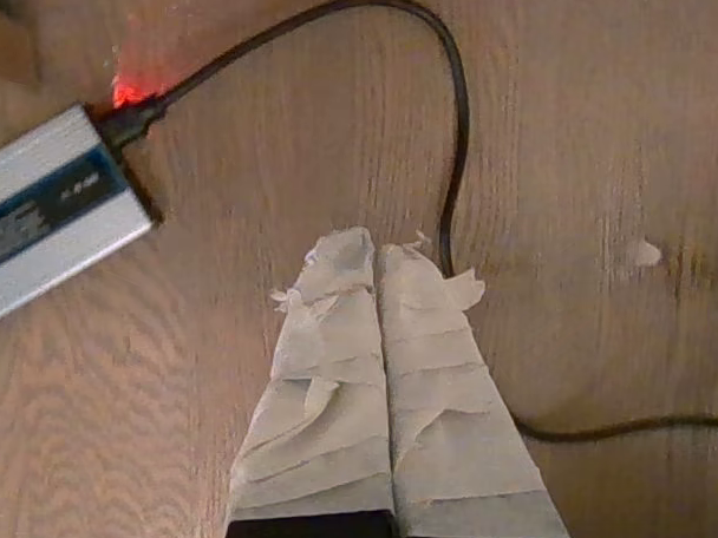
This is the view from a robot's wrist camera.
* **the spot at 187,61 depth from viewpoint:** 55.8 centimeters
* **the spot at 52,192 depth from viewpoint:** 51.4 centimeters
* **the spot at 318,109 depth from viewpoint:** 57.3 centimeters
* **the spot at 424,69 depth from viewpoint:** 58.2 centimeters
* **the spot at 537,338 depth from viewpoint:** 62.2 centimeters
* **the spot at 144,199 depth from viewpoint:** 54.3 centimeters
